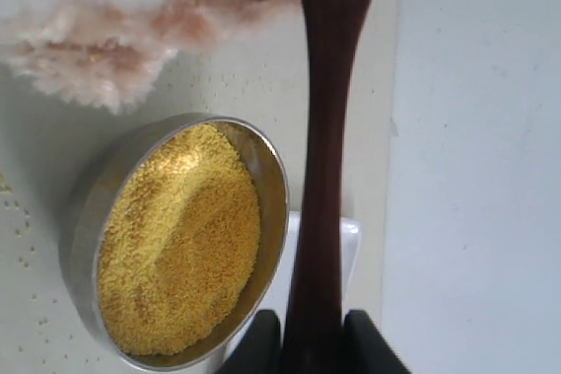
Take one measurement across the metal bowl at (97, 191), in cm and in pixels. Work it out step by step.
Physical size ~ 13.6 cm
Opposite edges: (89, 330), (265, 137)
Apparent size = sqrt((265 - 89)**2 + (330 - 137)**2) = 261 px
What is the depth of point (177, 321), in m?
0.277
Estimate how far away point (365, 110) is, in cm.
51.8
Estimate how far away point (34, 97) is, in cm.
23.4
